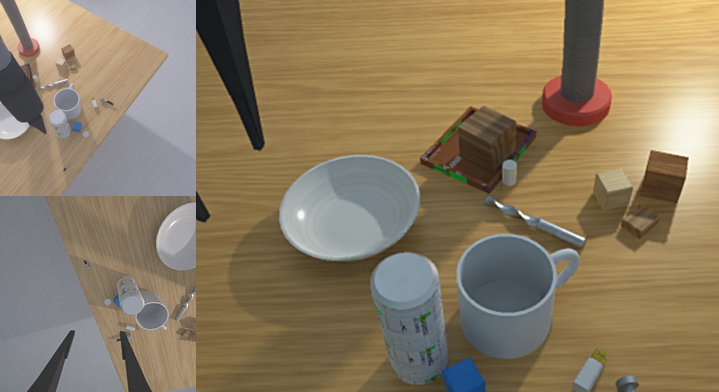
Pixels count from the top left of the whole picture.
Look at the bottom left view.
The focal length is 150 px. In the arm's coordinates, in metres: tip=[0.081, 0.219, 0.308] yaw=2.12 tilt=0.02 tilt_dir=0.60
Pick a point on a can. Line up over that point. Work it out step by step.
Can: at (129, 296)
Where the gripper would land: (104, 265)
Offset right in the picture ≈ 0.058 m
Offset up in the picture ≈ -0.030 m
Picture right, in the arm's axes = (cos(yaw), sin(yaw)) = (cos(2.12), sin(2.12)) = (-0.522, 0.853)
Picture up, in the arm's axes = (-sin(yaw), cos(yaw)) = (-0.853, -0.522)
Move = offset right × picture right + offset up × picture up = 0.058 × (-0.522, 0.853) + (-0.030) × (-0.853, -0.522) = (-0.005, 0.065) m
New position = tip + move = (0.081, 0.219) + (-0.005, 0.065) = (0.076, 0.284) m
Distance to move = √((-0.005)² + 0.065²) = 0.065 m
Lined up before moving (within 0.02 m)? 0.065 ≥ 0.02, so no
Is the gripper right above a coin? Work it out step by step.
Coin: at (107, 301)
Where the gripper would land: (104, 265)
Offset right in the picture ≈ 0.012 m
Offset up in the picture ≈ -0.111 m
Picture right, in the arm's axes = (cos(yaw), sin(yaw)) = (cos(2.12), sin(2.12)) = (-0.522, 0.853)
Picture up, in the arm's axes = (-sin(yaw), cos(yaw)) = (-0.853, -0.522)
Move = offset right × picture right + offset up × picture up = 0.012 × (-0.522, 0.853) + (-0.111) × (-0.853, -0.522) = (0.088, 0.068) m
New position = tip + move = (0.081, 0.219) + (0.088, 0.068) = (0.169, 0.287) m
Distance to move = √(0.088² + 0.068²) = 0.111 m
Lined up (within 0.02 m)? 0.111 ≥ 0.02, so no
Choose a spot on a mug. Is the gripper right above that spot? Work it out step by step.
Mug: at (152, 312)
Where the gripper would land: (104, 265)
Offset right in the picture ≈ 0.154 m
Offset up in the picture ≈ -0.147 m
Picture right, in the arm's axes = (cos(yaw), sin(yaw)) = (cos(2.12), sin(2.12)) = (-0.522, 0.853)
Picture up, in the arm's axes = (-sin(yaw), cos(yaw)) = (-0.853, -0.522)
Move = offset right × picture right + offset up × picture up = 0.154 × (-0.522, 0.853) + (-0.147) × (-0.853, -0.522) = (0.045, 0.208) m
New position = tip + move = (0.081, 0.219) + (0.045, 0.208) = (0.126, 0.427) m
Distance to move = √(0.045² + 0.208²) = 0.213 m
Lined up (within 0.02 m)? 0.213 ≥ 0.02, so no
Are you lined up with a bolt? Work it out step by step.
Bolt: at (87, 265)
Where the gripper would land: (104, 265)
Offset right in the picture ≈ -0.046 m
Offset up in the picture ≈ 0.003 m
Picture right, in the arm's axes = (cos(yaw), sin(yaw)) = (cos(2.12), sin(2.12)) = (-0.522, 0.853)
Picture up, in the arm's axes = (-sin(yaw), cos(yaw)) = (-0.853, -0.522)
Move = offset right × picture right + offset up × picture up = -0.046 × (-0.522, 0.853) + 0.003 × (-0.853, -0.522) = (0.021, -0.041) m
New position = tip + move = (0.081, 0.219) + (0.021, -0.041) = (0.102, 0.178) m
Distance to move = √(0.021² + (-0.041)²) = 0.046 m
Lined up (within 0.02 m)? 0.046 ≥ 0.02, so no
